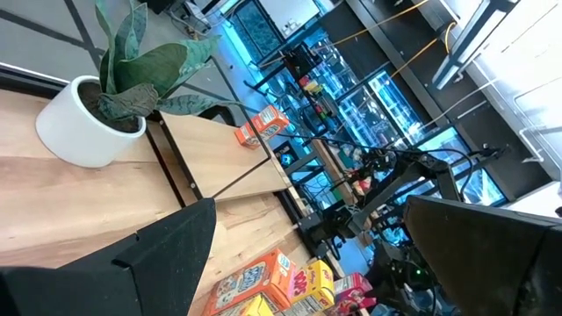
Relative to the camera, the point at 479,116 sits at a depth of 10.7 ft.
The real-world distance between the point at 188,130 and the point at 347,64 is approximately 10.6 ft.
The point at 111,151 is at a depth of 1.2 ft.
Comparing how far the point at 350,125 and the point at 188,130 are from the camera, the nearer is the point at 188,130.
